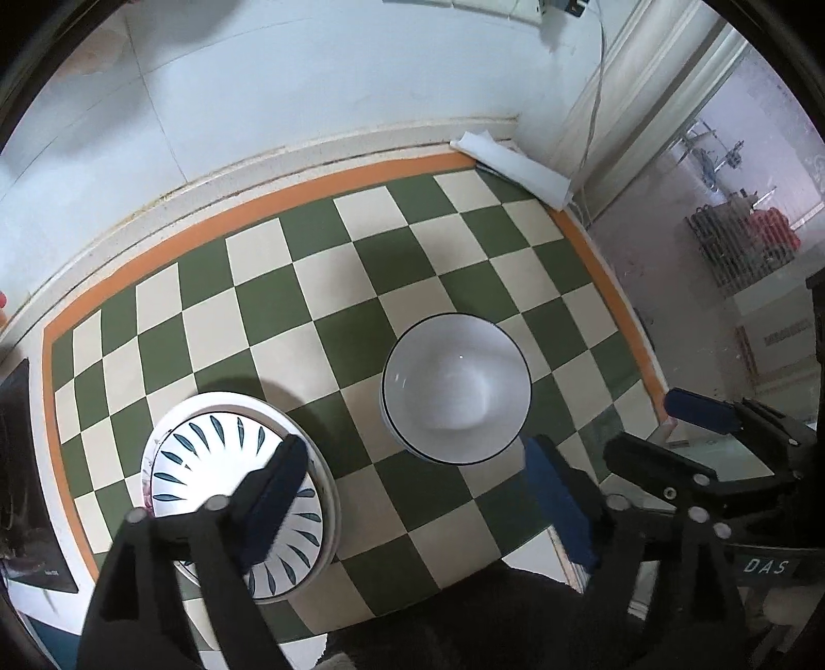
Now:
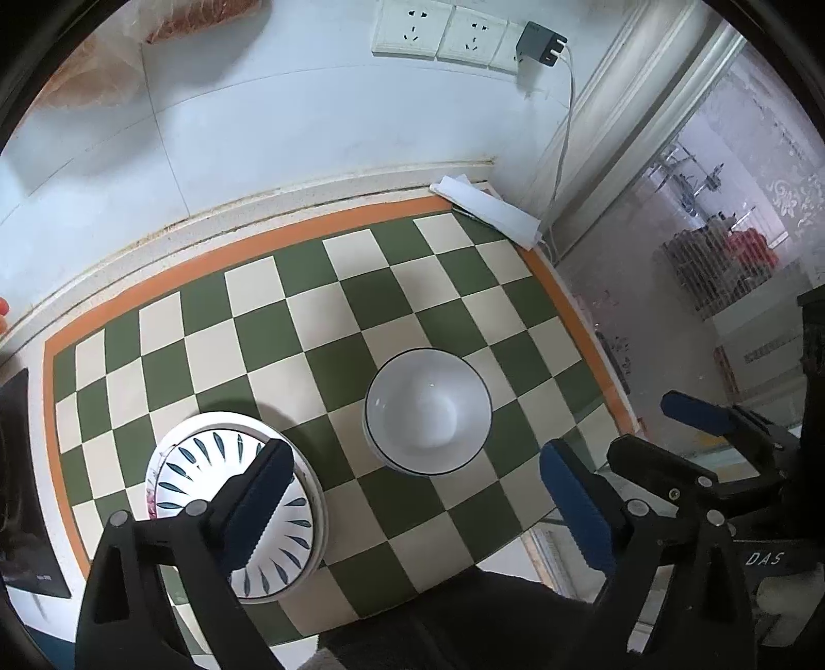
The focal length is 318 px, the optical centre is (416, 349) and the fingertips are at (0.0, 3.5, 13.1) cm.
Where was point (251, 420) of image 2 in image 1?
[254, 400]
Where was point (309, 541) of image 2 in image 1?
[318, 536]
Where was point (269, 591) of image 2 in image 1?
[276, 590]
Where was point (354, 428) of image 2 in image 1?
[370, 406]
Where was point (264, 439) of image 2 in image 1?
[269, 424]
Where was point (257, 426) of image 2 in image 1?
[260, 407]
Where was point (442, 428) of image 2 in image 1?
[472, 406]
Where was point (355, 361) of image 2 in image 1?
[370, 330]
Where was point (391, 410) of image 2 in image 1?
[411, 386]
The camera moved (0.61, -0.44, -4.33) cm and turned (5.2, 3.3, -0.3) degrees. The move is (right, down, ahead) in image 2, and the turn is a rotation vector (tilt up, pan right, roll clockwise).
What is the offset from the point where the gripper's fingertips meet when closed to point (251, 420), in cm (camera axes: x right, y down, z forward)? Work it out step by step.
In image 1: (254, 400)
Lens distortion: too large to triangulate
Depth ≈ 27.2 cm
Right of the camera ≈ -15.9 cm
Down from the camera ≈ 6.8 cm
From the fingertips = (right, down, depth) − fingertips = (-15.9, 6.8, 27.2) − (0.0, 3.5, 13.1) = (-15.9, 3.3, 14.1) cm
Would the fingertips close on that exact spot? no
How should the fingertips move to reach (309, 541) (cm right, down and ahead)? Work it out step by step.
In image 1: (318, 536)
Lens distortion: too large to triangulate
Depth ≈ 24.3 cm
Right of the camera ≈ -9.9 cm
Down from the camera ≈ 17.8 cm
From the fingertips = (right, down, depth) − fingertips = (-9.9, 17.8, 24.3) − (0.0, 3.5, 13.1) = (-9.9, 14.3, 11.2) cm
Would the fingertips close on that exact spot? no
